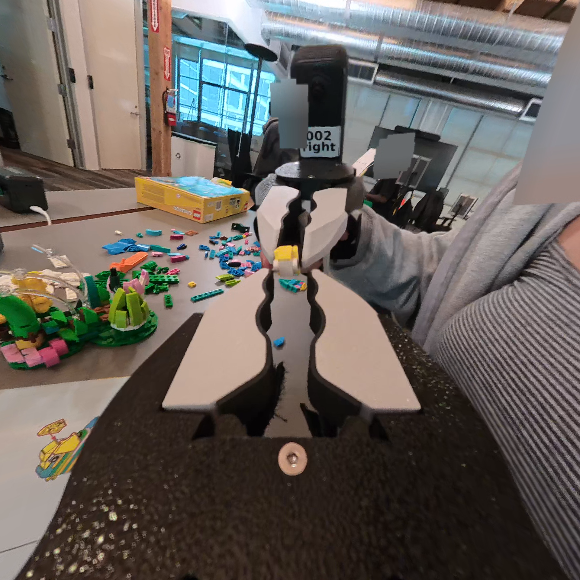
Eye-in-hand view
(1) Tell me if the spot at pixel x=209, y=409 is nearer to the camera than 100 mm. (Y/N)
Solution: Y
(2) Find which of the spot at pixel x=225, y=455 and the spot at pixel x=565, y=275 lies farther from the camera.
Solution: The spot at pixel x=565, y=275
(3) Which one's nearer, the spot at pixel x=281, y=24 or the spot at pixel x=95, y=106?
Solution: The spot at pixel x=95, y=106
(4) how far away is the spot at pixel x=501, y=378 from the camera in this shot
Solution: 165 mm
(5) Straight-line distance, the spot at pixel x=501, y=378 to the spot at pixel x=130, y=94?
Solution: 5681 mm
(6) Depth to the spot at pixel x=130, y=94, please.
Solution: 3954 mm
